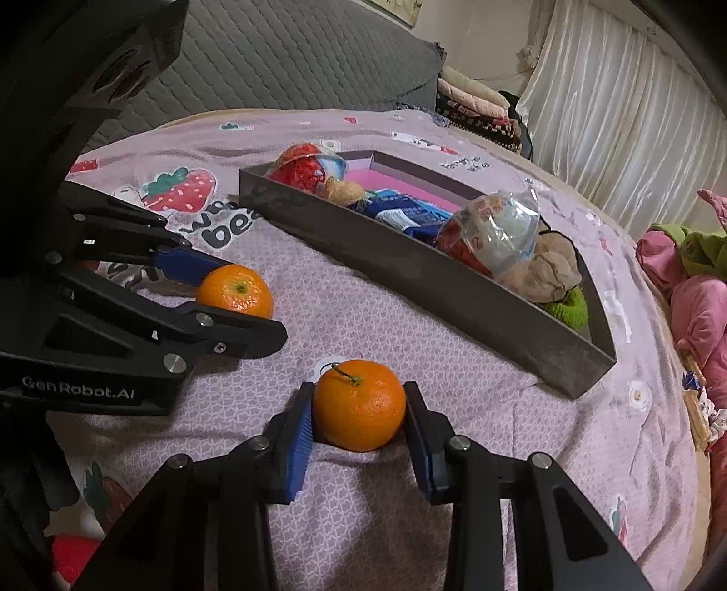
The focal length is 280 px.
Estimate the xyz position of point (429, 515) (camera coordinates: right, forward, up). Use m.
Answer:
(0.027, 0.087, -0.077)

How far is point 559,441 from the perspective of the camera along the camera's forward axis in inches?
4.40

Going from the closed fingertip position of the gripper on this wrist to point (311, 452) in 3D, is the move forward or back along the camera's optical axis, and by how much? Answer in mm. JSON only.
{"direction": "back", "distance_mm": 34}

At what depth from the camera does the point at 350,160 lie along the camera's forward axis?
0.312 m

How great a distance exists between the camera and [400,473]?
0.321ft

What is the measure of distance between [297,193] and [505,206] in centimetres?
12.9

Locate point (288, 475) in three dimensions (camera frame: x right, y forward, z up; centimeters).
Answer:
(-2.0, 6.8, -4.5)

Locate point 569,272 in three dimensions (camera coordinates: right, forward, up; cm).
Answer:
(13.1, 13.8, 2.9)

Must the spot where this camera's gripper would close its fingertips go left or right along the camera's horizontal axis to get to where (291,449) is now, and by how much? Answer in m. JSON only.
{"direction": "left", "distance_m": 0.022}

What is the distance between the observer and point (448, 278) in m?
0.147

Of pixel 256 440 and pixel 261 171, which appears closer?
pixel 256 440

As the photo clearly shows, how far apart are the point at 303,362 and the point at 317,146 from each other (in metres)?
0.184

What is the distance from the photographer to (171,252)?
4.35 inches

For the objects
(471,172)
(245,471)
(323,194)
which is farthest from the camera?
(471,172)

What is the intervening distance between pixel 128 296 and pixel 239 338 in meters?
0.048

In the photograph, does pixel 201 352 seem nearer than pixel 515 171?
Yes

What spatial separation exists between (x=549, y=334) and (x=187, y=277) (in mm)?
196

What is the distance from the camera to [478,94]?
1.269 m

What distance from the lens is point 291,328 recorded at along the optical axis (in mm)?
140

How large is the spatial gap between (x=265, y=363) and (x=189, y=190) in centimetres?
20.1

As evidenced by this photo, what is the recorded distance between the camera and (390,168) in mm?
340

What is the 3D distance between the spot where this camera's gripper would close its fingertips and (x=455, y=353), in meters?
0.054

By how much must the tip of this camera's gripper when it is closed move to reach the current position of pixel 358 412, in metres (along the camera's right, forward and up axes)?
(-0.002, -0.035, 0.004)

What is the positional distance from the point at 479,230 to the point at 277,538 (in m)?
0.160

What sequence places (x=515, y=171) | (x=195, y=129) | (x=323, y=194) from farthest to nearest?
(x=515, y=171)
(x=195, y=129)
(x=323, y=194)

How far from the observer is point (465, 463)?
67 millimetres

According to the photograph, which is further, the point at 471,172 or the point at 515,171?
the point at 515,171
